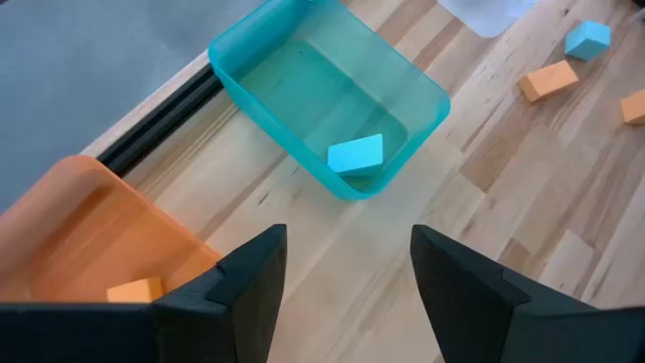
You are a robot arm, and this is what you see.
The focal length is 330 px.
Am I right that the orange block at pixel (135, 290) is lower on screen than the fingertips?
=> Yes.
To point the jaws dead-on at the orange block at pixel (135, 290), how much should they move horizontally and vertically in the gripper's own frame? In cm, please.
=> That's 15.2 centimeters left and 10.3 centimeters down.
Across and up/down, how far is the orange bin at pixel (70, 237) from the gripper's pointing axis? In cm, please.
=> Move 22.5 centimeters left and 7.9 centimeters down.
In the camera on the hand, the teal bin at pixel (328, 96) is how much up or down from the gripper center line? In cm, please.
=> Approximately 2.6 centimeters up.
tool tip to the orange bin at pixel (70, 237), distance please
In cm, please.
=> Roughly 27.8 centimeters.
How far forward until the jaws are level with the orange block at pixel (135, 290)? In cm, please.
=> Something like 10.4 centimeters.
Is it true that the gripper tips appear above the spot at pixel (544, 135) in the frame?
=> No.
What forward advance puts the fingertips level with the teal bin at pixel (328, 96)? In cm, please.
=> Looks like 25.2 centimeters.
